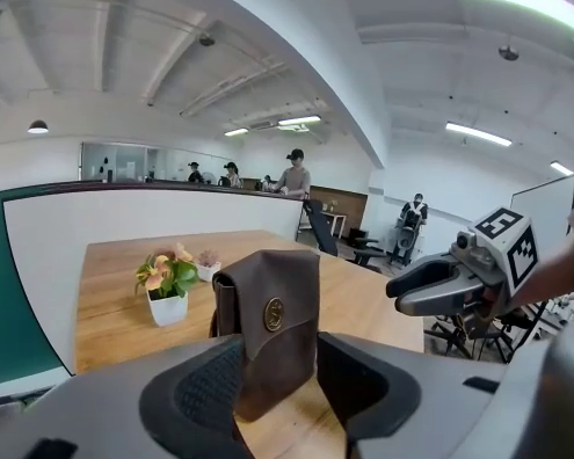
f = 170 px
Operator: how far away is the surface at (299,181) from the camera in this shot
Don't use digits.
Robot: Two hundred sixty-four centimetres.
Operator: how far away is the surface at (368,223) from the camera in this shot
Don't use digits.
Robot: Four hundred forty-nine centimetres.
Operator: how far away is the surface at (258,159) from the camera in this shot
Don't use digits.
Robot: Six hundred twenty-nine centimetres.
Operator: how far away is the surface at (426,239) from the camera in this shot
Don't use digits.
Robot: Three hundred sixty-nine centimetres.
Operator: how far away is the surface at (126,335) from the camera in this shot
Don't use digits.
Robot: Twenty-one centimetres.
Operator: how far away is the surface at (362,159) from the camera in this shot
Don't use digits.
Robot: Four hundred sixty-nine centimetres.
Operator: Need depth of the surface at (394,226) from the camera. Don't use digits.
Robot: Four hundred ten centimetres.
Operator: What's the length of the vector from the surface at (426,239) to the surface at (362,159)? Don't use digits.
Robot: Two hundred seventy-four centimetres.
